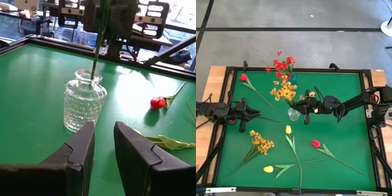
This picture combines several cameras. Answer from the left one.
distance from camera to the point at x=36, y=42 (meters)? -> Its depth is about 0.771 meters.
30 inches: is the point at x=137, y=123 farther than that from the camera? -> no
